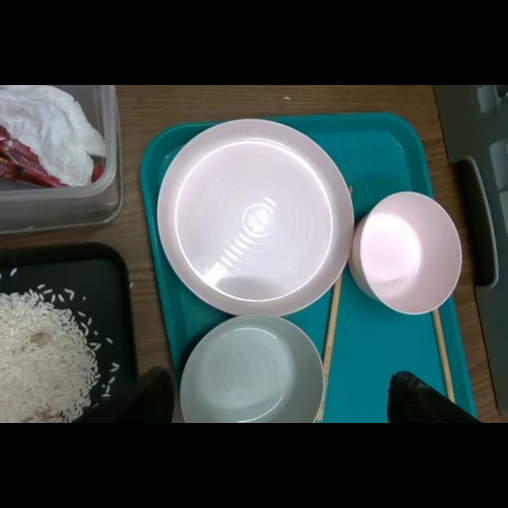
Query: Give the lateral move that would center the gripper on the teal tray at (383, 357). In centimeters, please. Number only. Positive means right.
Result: 10.8
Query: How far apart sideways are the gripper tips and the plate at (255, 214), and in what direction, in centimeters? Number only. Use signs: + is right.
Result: -2.6
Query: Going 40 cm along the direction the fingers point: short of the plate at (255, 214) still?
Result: no
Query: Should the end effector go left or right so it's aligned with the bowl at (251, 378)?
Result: left
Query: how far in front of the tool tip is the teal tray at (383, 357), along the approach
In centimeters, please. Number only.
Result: 21.7
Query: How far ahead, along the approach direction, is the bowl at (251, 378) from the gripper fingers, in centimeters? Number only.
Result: 16.9
